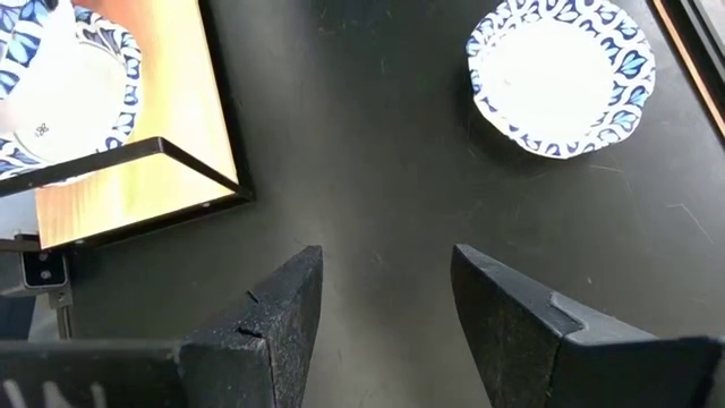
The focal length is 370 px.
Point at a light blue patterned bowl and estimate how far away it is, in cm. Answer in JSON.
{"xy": [620, 35], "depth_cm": 37.6}
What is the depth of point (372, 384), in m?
0.359
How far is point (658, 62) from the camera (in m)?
0.406
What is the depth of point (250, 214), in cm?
39.8
